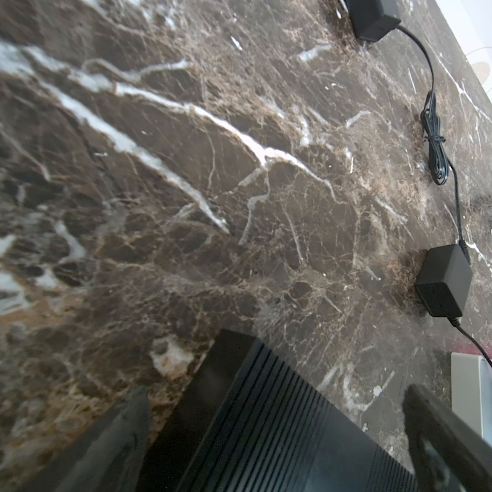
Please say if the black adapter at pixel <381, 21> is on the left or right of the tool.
right

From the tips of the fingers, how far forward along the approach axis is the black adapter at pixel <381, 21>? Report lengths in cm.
20.7

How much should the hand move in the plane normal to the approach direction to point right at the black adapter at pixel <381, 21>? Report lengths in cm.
8.8 right, 13.9 up

